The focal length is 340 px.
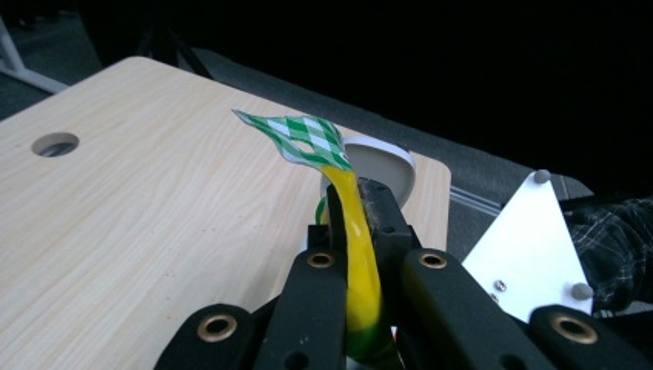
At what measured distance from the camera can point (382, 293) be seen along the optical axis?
77 millimetres

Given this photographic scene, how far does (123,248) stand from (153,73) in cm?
36.0

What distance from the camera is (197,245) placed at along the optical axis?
369 mm

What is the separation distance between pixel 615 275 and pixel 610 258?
0.050ft

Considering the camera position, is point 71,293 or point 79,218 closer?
point 71,293

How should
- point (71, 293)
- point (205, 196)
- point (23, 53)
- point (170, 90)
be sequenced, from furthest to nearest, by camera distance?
1. point (23, 53)
2. point (170, 90)
3. point (205, 196)
4. point (71, 293)

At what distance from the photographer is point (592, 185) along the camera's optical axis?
1.377m

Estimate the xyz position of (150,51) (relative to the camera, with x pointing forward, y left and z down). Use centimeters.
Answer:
(149.8, 79.7, -60.2)

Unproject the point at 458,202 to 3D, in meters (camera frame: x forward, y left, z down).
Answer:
(1.453, -0.571, 0.076)

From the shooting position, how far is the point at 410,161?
260 mm

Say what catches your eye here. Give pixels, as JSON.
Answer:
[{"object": "yellow film", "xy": [354, 232]}]

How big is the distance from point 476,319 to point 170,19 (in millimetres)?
1723

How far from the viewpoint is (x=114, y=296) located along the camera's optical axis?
12.40 inches

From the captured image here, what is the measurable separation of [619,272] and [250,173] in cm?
41.8

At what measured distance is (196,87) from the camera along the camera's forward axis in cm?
57.4

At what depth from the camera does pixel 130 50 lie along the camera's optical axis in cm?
145.1

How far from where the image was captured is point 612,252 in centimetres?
31.6
